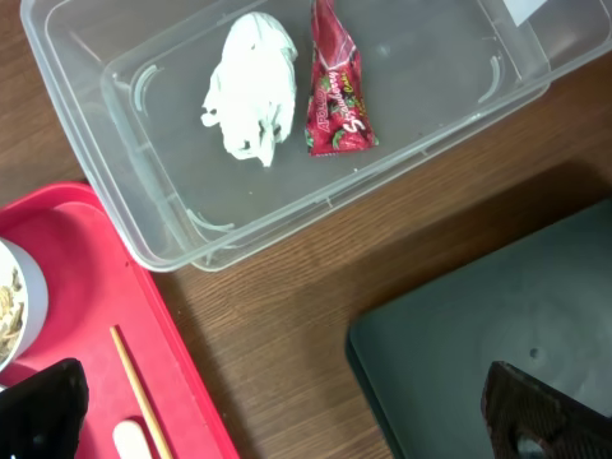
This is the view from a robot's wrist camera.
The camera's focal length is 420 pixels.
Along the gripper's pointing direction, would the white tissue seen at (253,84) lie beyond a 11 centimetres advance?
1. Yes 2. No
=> 1
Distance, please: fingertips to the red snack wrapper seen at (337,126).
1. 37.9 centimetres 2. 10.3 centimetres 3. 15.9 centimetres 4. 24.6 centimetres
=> 4
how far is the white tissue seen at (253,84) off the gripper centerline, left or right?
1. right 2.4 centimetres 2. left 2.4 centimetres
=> 2
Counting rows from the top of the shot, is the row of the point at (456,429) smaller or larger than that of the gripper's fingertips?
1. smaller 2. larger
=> 2
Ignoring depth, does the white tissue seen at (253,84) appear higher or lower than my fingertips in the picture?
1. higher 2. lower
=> 1
